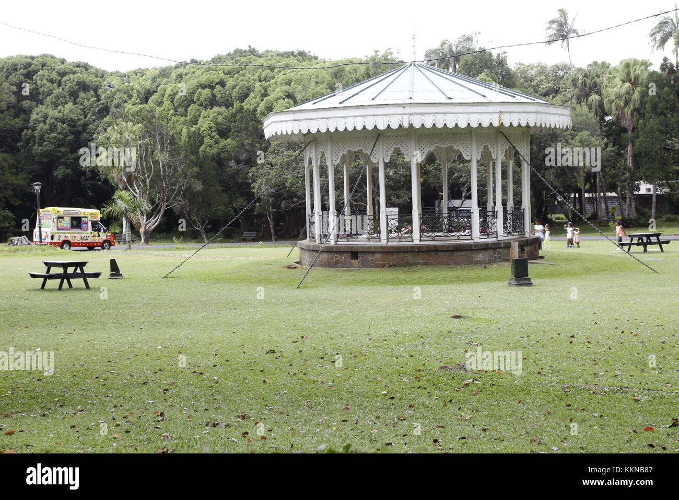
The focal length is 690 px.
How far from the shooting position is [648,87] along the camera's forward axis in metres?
46.2

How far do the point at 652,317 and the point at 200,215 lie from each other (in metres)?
40.1

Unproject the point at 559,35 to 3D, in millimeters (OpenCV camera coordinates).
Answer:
(19867, -19347, 62250)

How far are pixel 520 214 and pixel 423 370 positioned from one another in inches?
589

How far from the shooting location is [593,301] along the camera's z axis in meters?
12.8

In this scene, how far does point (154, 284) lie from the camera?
17609mm

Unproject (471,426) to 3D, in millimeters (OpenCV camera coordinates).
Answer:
(1164, 1550, 6051)

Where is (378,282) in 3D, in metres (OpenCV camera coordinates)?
(0.97, 0.80, 17.08)

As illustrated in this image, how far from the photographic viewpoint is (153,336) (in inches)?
412

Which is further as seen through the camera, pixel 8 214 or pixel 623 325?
pixel 8 214

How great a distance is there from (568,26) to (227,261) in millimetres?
50079

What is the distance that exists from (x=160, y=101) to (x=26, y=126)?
10.3m

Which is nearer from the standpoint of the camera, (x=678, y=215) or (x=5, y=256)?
(x=5, y=256)

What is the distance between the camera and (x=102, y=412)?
6594 millimetres

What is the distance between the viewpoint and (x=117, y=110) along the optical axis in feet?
167

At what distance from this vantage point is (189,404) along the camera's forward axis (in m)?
6.84

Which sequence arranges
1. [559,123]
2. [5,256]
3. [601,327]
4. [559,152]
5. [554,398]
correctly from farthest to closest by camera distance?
[559,152]
[5,256]
[559,123]
[601,327]
[554,398]

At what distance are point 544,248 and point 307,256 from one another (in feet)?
41.3

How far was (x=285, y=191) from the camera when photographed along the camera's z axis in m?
44.3

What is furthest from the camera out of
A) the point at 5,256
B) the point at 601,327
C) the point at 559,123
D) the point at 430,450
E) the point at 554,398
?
the point at 5,256

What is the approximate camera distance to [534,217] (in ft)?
172

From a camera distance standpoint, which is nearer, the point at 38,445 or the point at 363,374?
the point at 38,445

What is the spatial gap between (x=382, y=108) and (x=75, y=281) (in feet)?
31.6
